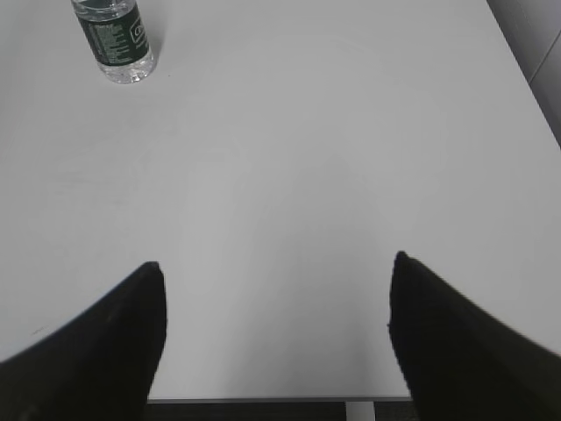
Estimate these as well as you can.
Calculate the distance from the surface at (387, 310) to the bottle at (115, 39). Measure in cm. approx. 36.6 cm
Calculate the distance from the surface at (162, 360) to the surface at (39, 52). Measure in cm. approx. 40.3 cm
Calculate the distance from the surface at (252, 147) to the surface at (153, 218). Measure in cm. approx. 12.0 cm
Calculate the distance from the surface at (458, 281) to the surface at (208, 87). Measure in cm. approx. 32.6 cm
